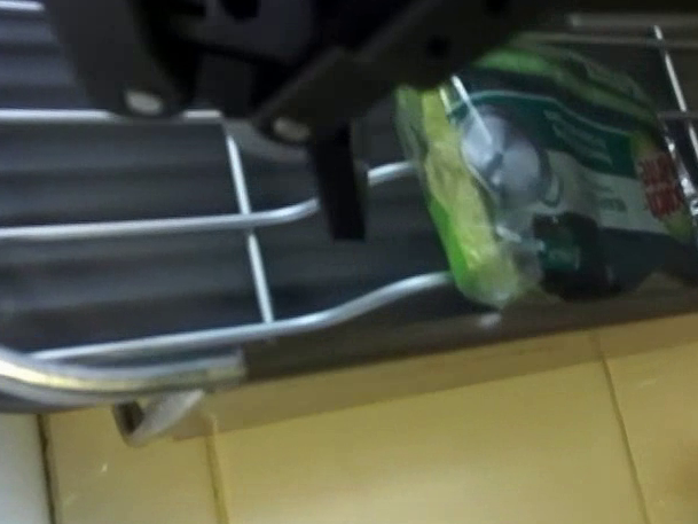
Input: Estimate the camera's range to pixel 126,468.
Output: About 27.6 cm.
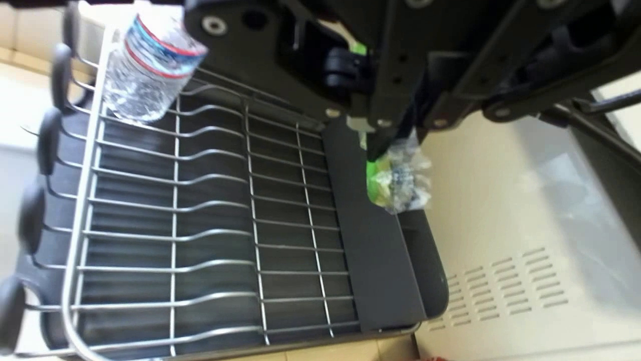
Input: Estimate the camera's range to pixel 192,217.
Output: About 36.8 cm.
